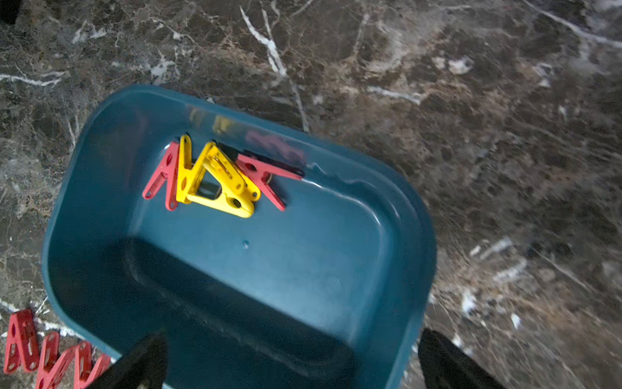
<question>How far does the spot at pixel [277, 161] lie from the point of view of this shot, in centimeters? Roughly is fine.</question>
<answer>The depth is 21 cm.</answer>
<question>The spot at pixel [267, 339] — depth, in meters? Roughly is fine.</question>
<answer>I'd estimate 0.20 m.</answer>
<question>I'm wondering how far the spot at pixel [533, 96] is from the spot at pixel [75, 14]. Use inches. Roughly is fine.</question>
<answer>Estimated: 17 in.</answer>
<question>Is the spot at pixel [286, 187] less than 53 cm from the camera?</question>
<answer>Yep</answer>
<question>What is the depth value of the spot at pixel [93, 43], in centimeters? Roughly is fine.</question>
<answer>Maybe 25 cm.</answer>
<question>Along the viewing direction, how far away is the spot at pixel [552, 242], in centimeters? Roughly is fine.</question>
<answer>Depth: 19 cm.</answer>
